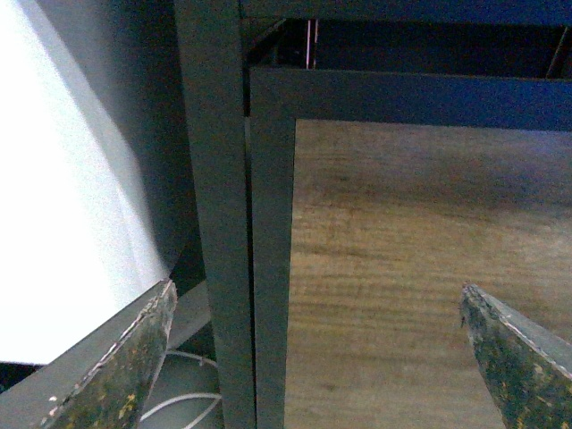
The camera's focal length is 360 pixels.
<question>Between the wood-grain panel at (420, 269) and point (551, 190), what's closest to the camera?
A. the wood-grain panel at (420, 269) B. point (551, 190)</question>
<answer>B</answer>
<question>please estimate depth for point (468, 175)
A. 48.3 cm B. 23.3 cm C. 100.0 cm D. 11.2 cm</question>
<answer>B</answer>
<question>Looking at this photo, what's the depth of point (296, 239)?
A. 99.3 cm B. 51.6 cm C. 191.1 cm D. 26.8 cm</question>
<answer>D</answer>
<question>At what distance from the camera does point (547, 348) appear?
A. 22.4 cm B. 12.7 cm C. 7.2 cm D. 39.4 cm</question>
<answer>C</answer>
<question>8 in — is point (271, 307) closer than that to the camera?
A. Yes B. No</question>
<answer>B</answer>
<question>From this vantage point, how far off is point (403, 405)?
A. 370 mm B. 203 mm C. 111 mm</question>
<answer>A</answer>
